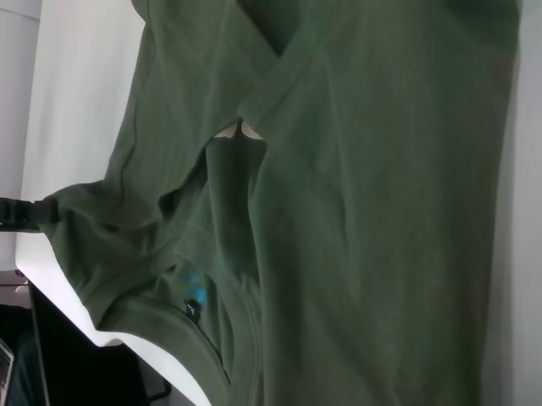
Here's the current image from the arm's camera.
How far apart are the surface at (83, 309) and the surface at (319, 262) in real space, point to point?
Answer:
About 15.5 in, straight-line.
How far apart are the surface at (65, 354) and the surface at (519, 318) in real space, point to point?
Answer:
About 27.4 in, straight-line.
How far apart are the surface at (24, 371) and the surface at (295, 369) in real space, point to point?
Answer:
About 80.4 in, straight-line.
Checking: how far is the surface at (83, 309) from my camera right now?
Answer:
22.4 in.
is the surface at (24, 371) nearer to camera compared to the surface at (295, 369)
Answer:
no
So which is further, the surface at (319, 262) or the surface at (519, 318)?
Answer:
The surface at (319, 262).
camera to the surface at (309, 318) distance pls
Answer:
Maybe 10.3 in.
